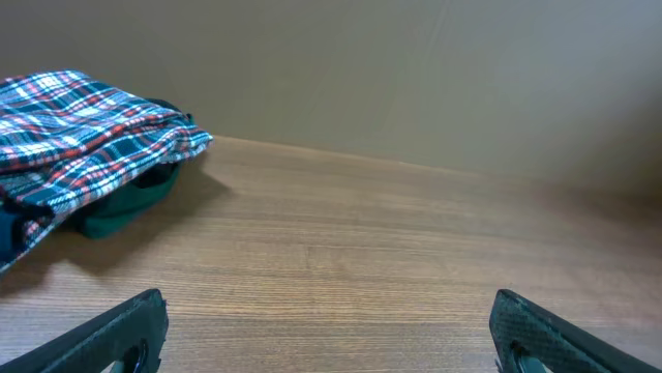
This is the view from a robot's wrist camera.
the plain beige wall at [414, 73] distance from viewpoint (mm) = 581
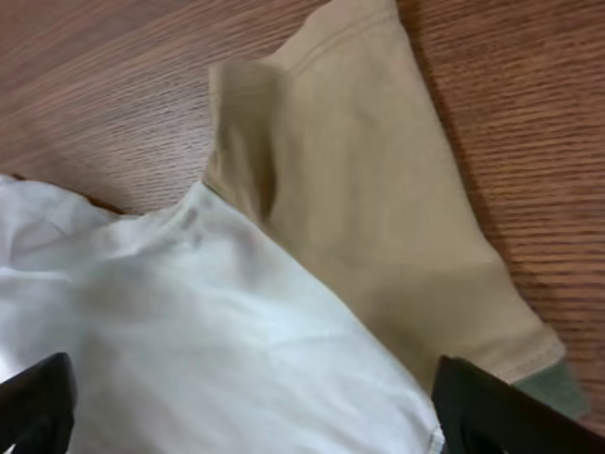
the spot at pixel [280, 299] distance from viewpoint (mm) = 155
